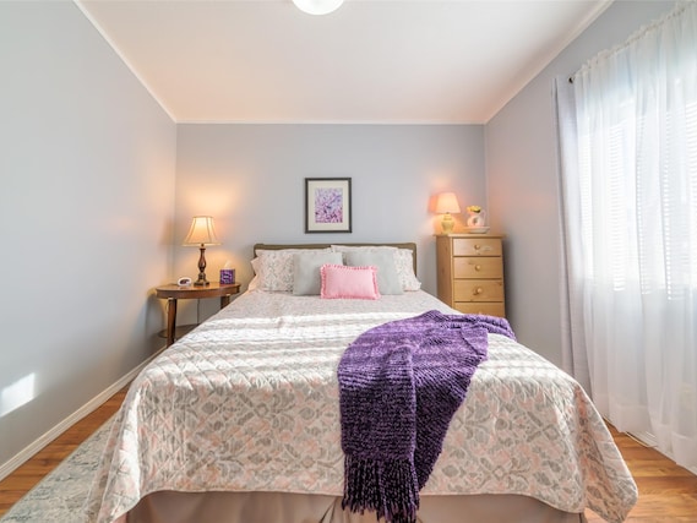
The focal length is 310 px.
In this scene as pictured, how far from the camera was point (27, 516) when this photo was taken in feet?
3.98

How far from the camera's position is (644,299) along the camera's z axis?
153 cm

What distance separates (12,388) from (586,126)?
11.3 feet

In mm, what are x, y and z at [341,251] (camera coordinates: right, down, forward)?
(-65, -90, 2859)

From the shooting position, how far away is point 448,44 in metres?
2.14

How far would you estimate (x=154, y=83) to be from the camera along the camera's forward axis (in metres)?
2.60

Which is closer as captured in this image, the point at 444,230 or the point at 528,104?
the point at 528,104

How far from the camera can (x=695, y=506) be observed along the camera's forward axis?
1.21 m

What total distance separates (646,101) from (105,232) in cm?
325

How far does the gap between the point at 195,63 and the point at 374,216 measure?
200 centimetres

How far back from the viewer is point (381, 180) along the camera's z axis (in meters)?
3.31

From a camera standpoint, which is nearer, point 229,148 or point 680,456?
point 680,456

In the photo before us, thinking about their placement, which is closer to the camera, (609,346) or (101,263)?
(609,346)

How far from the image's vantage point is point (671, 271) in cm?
141

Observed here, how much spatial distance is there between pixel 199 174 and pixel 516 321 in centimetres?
350

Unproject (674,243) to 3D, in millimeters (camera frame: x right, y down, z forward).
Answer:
(1508, -85, 1399)

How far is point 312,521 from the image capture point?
0.96 meters

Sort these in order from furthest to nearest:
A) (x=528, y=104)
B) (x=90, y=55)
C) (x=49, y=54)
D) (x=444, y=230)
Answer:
(x=444, y=230) > (x=528, y=104) > (x=90, y=55) > (x=49, y=54)

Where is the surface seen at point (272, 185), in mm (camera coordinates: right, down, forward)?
(-800, -803, 3268)

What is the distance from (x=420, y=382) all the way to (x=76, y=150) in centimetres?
227

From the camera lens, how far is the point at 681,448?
135 centimetres

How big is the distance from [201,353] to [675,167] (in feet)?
7.19

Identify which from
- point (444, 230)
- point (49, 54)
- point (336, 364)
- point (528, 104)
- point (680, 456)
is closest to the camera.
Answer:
point (336, 364)
